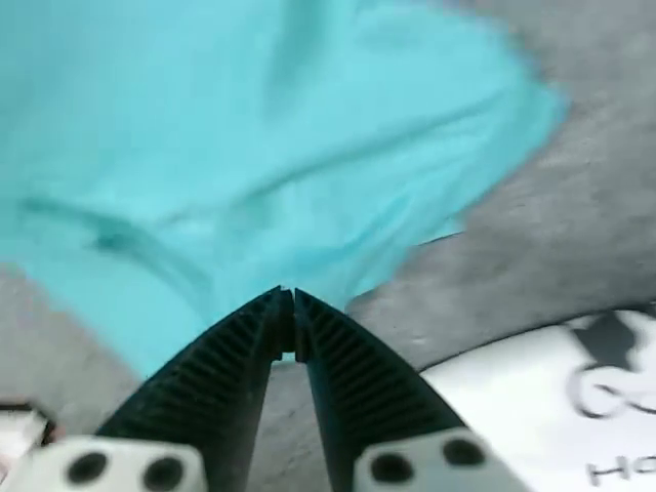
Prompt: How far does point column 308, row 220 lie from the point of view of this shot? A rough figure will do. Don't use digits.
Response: Seven inches.

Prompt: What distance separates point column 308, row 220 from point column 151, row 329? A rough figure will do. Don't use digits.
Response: Four inches.

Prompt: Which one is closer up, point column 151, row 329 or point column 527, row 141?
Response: Point column 527, row 141.

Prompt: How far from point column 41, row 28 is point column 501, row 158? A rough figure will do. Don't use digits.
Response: Seven inches.

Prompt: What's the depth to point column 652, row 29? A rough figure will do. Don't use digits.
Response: Six inches.

